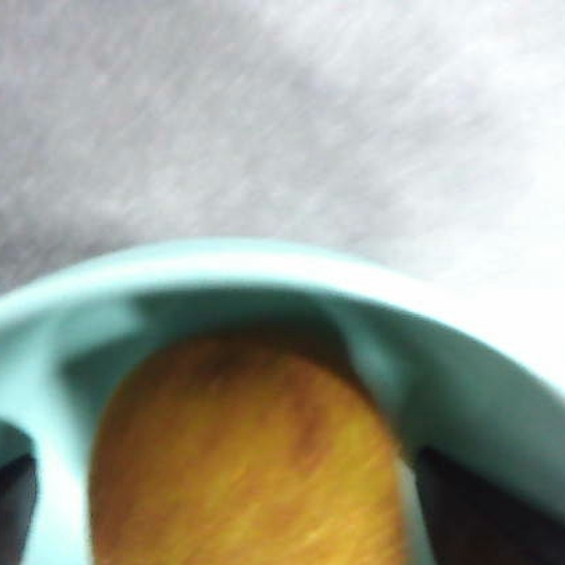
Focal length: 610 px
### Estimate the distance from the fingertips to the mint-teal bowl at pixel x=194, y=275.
approx. 6.2 cm

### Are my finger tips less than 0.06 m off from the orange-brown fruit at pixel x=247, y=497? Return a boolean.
true

